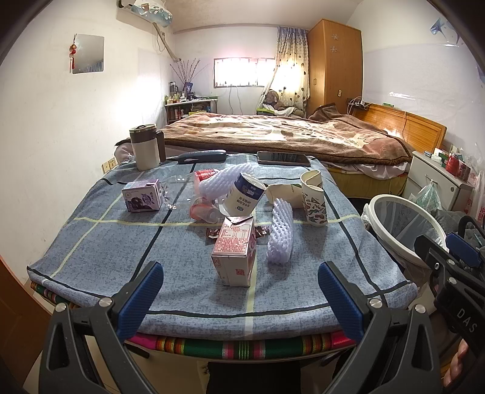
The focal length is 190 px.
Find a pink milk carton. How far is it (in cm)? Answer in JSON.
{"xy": [235, 255], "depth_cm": 17.8}
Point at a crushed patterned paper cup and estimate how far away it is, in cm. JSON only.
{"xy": [315, 200], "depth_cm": 26.1}
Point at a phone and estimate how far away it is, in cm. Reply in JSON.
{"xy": [283, 158], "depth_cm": 53.9}
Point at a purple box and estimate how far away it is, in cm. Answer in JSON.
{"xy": [142, 197], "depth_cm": 31.6}
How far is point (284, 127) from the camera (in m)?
1.470
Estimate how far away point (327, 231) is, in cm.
27.9
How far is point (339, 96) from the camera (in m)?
1.768
